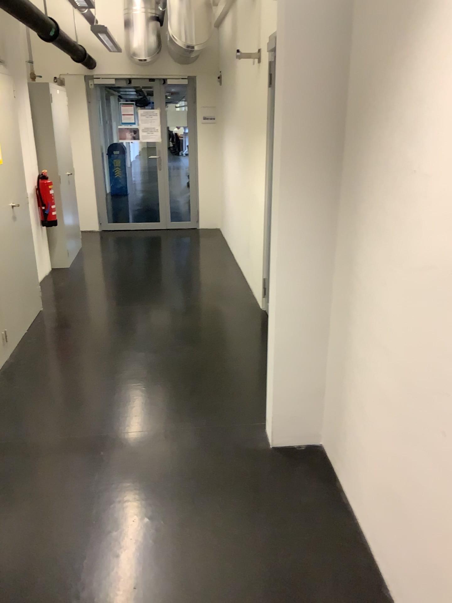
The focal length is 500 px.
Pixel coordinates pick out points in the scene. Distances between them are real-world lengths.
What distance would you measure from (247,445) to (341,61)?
70.6 inches

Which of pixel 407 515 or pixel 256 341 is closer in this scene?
pixel 407 515

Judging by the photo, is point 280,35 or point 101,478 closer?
point 280,35

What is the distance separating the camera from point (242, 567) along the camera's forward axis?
186 centimetres

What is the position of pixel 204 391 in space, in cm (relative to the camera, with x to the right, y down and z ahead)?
(-12, 58, 303)

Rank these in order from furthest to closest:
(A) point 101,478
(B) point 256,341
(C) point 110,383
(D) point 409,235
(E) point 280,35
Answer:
(B) point 256,341 → (C) point 110,383 → (A) point 101,478 → (E) point 280,35 → (D) point 409,235

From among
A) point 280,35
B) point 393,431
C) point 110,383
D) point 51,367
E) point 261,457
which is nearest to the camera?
point 393,431

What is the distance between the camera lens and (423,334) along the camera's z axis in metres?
1.45

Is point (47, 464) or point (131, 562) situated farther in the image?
point (47, 464)

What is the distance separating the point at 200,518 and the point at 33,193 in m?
2.92

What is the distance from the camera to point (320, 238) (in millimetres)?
2176

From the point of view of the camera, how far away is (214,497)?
2180mm

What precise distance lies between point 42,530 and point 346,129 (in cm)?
203

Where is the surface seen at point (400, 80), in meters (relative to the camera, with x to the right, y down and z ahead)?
(0.53, -0.65, 1.53)

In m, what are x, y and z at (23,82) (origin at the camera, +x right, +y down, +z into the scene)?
(-1.57, -1.65, 3.90)

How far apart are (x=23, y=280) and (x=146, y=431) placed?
182 cm

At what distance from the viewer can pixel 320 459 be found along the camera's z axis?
95.4 inches

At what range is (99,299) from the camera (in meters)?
4.55

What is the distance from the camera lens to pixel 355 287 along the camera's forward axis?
2.00 meters

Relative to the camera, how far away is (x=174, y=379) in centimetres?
316

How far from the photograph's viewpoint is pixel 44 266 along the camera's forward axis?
477 cm

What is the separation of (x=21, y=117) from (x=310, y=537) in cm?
345

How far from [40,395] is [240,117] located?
3.28 metres
